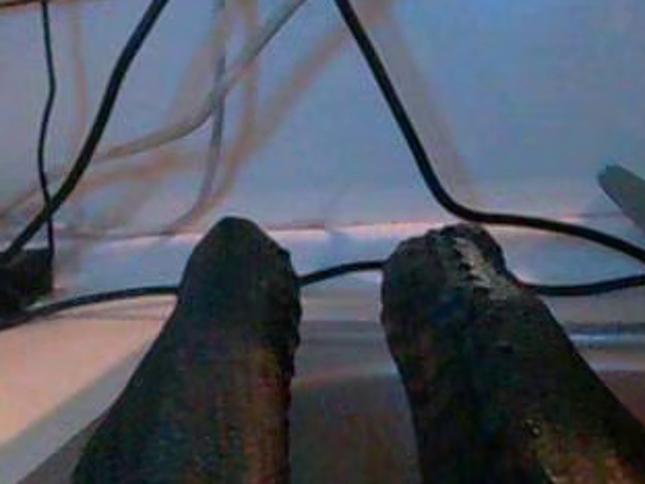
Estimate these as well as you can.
**Camera-to-pixel 542,152 range? Answer in inches. Round it.**
around 18 inches

**Say whether pixel 557,451 is located less than 6.3 inches from the camera that shot this.**
yes

**depth of pixel 162,232 relative to pixel 69,346, how much more
Answer in inches. Round it.**
around 3 inches

**Tell me the distance from the camera to pixel 23,425. Answer in inches. Round it.**
around 15 inches

**I want to know how far pixel 56,100 is from the camera. Answer in inches. Round it.**
around 21 inches

**Estimate depth: pixel 13,73. Answer in inches. Round it.**
around 21 inches

**How far off is pixel 69,346 from pixel 56,100? Answer in inches. Round it.**
around 7 inches

